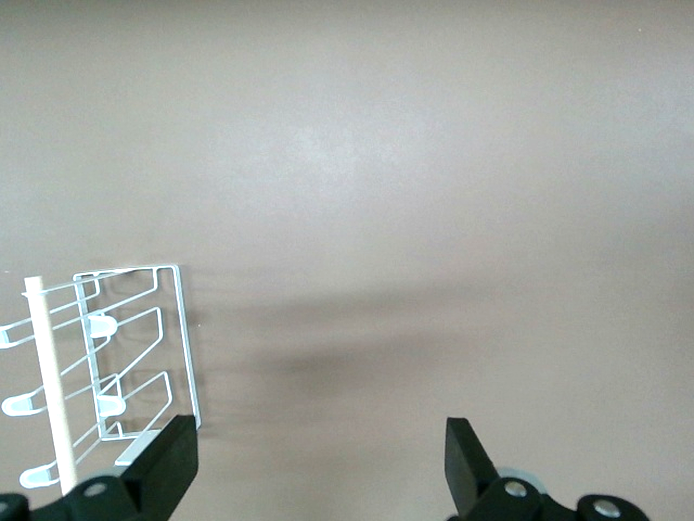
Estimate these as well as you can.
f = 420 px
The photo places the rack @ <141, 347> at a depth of 55.3 cm.
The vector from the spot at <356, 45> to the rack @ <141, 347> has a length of 47.2 cm.
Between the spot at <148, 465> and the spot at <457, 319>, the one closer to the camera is the spot at <148, 465>.
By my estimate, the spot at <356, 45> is 50.2 cm from the camera.
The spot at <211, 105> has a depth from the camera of 51.0 cm.
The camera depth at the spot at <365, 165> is 52.3 cm.
